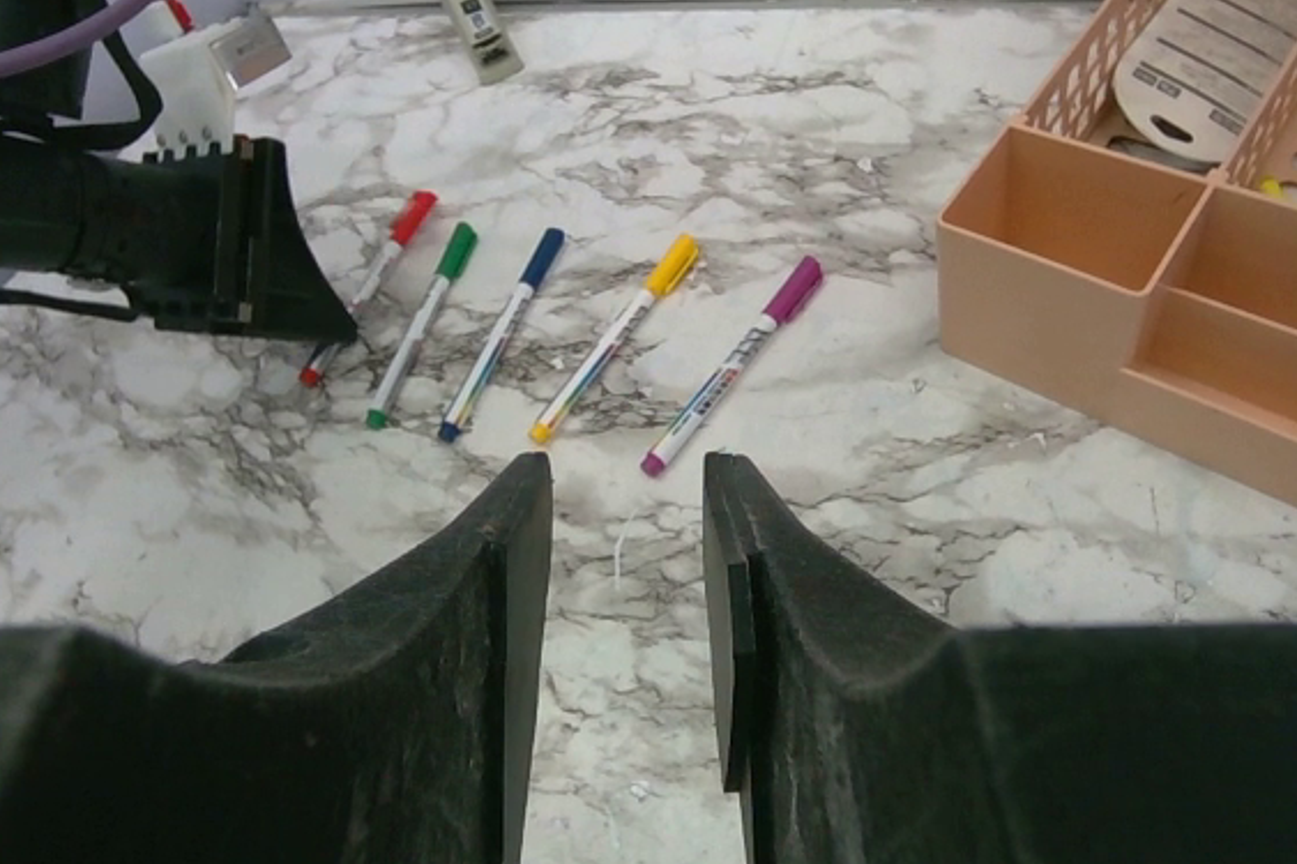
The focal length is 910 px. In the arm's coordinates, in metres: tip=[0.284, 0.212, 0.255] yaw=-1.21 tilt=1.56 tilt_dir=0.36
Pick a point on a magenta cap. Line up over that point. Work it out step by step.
Magenta cap: pixel (807, 279)
Spot straight below the gripper: (811, 805)
Gap right in the picture ≈ 0.028 m
Gap up in the picture ≈ 0.242 m
Picture right, in the arm's axes = (cos(yaw), sin(yaw)) = (cos(-1.21), sin(-1.21)) = (0.353, -0.936)
Picture up, in the arm's axes = (-sin(yaw), cos(yaw)) = (0.936, 0.353)
Move = gap right · picture right + gap up · picture up = 0.028 · (0.353, -0.936) + 0.242 · (0.936, 0.353) = (0.236, 0.059) m
Target = tip + move = (0.284, 0.212) + (0.236, 0.059) = (0.520, 0.271) m
Length of the move = √(0.236² + 0.059²) = 0.243 m
Lined up before the move (within 0.02 m)? 0.243 ≥ 0.02, so no
